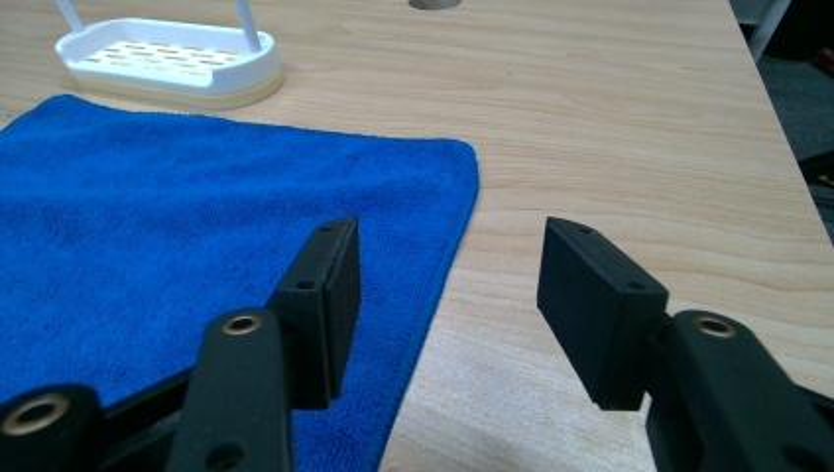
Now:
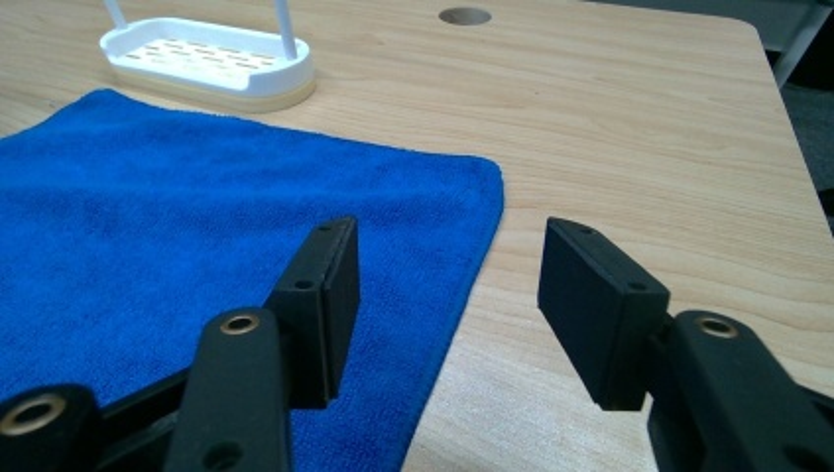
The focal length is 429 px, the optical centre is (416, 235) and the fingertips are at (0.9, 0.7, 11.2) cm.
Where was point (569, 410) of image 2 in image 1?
[553, 388]
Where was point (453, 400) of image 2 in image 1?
[433, 386]
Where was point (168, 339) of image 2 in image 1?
[134, 344]
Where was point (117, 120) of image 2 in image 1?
[77, 126]
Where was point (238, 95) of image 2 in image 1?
[204, 93]
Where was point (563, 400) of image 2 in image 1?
[546, 378]
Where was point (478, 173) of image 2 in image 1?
[451, 155]
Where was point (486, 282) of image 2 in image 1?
[463, 264]
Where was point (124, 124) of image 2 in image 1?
[85, 129]
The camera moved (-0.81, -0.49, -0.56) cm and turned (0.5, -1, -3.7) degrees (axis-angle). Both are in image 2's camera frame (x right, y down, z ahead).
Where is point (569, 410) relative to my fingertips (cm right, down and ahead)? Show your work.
Same point in image 1: (553, 388)
Lens distortion: small
Corrected for the turn = (553, 388) rotated by (-0.5, 1, 3.7) degrees = (551, 402)
Shift in x = 551 - 569 = -18 px
Pixels from centre = 551 - 416 = 135 px
Depth = (focal length · move right - pixels from centre · move ahead) / shift = (429 · (-0.81) - 135 · (-0.56)) / (-18) = (-347.49 - (-75.6)) / (-18) = -271.89 / (-18) = 15.1 cm
Right of the camera = (x - centre x) · depth / focal length = (569 - 416) · 15.1 / 429 = 5.4 cm
Down from the camera = (y - centre y) · depth / focal length = (410 - 235) · 15.1 / 429 = 6.2 cm
From the fingertips = (right, down, depth) - fingertips = (5.4, 6.2, 15.1) - (0.9, 0.7, 11.2) = (4.5, 5.5, 3.9) cm
Between the fingers? no
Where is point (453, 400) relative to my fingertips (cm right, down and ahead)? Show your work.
Same point in image 1: (433, 386)
Lens distortion: small
Corrected for the turn = (433, 386) rotated by (-0.5, 1, 3.7) degrees = (431, 391)
Shift in x = 431 - 453 = -22 px
Pixels from centre = 431 - 416 = 15 px
Depth = (focal length · move right - pixels from centre · move ahead) / shift = (429 · (-0.81) - 15 · (-0.56)) / (-22) = (-347.49 - (-8.4)) / (-22) = -339.09 / (-22) = 15.4 cm
Right of the camera = (x - centre x) · depth / focal length = (453 - 416) · 15.4 / 429 = 1.3 cm
Down from the camera = (y - centre y) · depth / focal length = (400 - 235) · 15.4 / 429 = 5.9 cm
From the fingertips = (right, down, depth) - fingertips = (1.3, 5.9, 15.4) - (0.9, 0.7, 11.2) = (0.4, 5.2, 4.2) cm
Between the fingers? no
